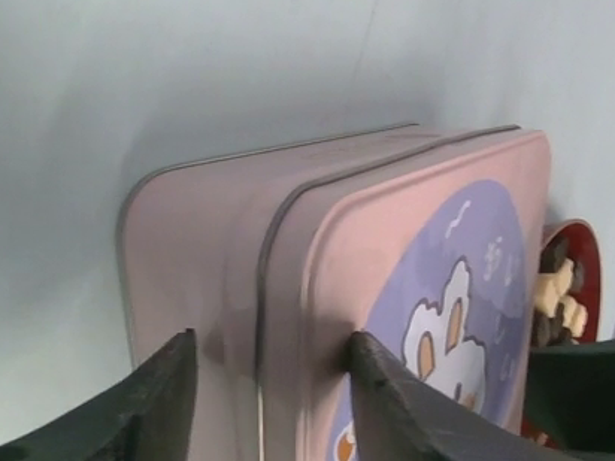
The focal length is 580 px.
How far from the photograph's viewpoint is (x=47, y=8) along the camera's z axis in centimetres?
14.0

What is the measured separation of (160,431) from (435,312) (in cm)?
10.5

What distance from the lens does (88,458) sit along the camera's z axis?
69 mm

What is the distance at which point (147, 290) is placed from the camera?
15.6 centimetres

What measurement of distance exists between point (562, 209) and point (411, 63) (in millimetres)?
272

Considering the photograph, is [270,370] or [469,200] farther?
[469,200]

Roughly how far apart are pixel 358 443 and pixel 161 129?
4.08 inches

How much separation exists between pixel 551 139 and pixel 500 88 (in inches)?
4.20

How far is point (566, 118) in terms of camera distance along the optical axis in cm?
45.8

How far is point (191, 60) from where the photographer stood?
0.577ft

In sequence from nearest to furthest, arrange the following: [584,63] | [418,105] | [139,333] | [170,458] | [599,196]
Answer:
[170,458] → [139,333] → [418,105] → [584,63] → [599,196]

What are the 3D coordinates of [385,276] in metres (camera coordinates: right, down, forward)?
(0.020, 0.012, 0.151)

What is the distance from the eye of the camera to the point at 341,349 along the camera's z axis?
139 millimetres

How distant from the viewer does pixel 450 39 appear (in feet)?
0.98

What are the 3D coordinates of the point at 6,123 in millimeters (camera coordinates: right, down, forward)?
(-71, -25, 136)

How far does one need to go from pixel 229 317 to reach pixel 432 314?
75 millimetres

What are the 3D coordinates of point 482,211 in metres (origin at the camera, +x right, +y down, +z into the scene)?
(0.059, -0.006, 0.201)

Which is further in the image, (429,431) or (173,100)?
(173,100)

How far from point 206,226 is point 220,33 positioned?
7.5 cm

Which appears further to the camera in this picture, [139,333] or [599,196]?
[599,196]

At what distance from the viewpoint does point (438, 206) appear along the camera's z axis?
0.17m

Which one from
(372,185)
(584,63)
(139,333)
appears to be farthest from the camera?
(584,63)

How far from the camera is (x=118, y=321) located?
167 millimetres
